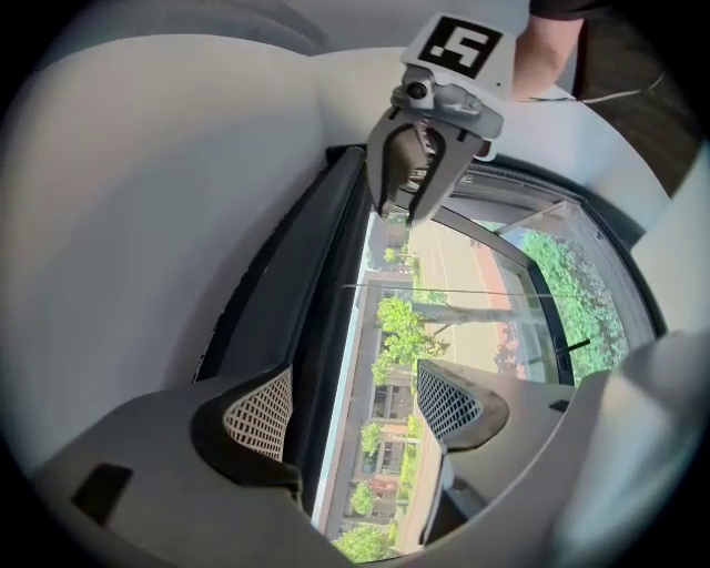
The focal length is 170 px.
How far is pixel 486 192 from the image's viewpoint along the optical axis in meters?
0.382

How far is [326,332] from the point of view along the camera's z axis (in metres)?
0.128

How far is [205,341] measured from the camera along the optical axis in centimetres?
12.3

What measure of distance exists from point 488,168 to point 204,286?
0.609 m

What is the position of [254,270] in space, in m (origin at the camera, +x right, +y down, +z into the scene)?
(-0.114, -0.015, 0.178)

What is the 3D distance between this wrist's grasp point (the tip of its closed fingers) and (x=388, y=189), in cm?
14.1

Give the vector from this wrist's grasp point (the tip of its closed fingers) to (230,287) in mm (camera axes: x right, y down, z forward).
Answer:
(-138, -48, 43)

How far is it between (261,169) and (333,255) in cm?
14.4

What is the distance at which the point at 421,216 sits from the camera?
127 mm

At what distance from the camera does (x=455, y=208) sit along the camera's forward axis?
45.4 centimetres

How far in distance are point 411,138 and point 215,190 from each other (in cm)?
19.0

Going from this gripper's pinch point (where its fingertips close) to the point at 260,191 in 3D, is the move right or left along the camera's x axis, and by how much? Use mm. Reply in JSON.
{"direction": "left", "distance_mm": 122}

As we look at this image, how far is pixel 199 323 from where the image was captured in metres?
0.117

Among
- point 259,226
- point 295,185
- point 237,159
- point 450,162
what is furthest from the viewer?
point 295,185

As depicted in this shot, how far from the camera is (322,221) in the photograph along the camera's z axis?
19.1 centimetres

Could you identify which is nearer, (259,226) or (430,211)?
(430,211)

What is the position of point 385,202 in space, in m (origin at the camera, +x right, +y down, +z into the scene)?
(0.028, -0.071, 0.138)

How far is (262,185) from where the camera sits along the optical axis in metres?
0.176

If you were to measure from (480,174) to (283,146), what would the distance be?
1.546 feet

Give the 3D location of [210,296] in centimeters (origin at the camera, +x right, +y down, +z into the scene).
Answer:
(-13.5, 1.3, 12.9)

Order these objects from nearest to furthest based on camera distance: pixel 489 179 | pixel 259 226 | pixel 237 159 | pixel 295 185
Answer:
1. pixel 237 159
2. pixel 259 226
3. pixel 295 185
4. pixel 489 179

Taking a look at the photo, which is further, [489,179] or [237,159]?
[489,179]

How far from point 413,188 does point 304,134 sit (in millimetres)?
307

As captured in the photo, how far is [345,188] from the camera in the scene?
24.8 centimetres

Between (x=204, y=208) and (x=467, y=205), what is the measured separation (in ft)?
2.021

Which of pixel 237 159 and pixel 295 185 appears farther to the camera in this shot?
pixel 295 185
